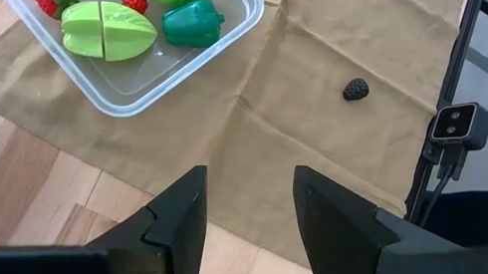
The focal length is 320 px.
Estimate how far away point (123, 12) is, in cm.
28.1
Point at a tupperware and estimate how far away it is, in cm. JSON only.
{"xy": [122, 85], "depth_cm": 30.4}
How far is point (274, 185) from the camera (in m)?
0.328
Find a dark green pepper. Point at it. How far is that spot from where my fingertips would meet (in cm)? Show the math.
Where the fingertips would meet: at (256, 183), depth: about 11.0 cm
Dark green pepper: at (192, 20), depth: about 29.2 cm
Ahead = object depth - fingertip depth = 29.2 - 11.0 = 18.2 cm
Right of the fingertips: about -4.1 cm
Down from the fingertips: about -11.5 cm
Straight-line distance = sqrt(ahead^2 + right^2 + down^2) = sqrt(18.2^2 + (-4.1)^2 + (-11.5)^2) = 21.9 cm
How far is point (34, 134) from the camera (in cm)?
28.1
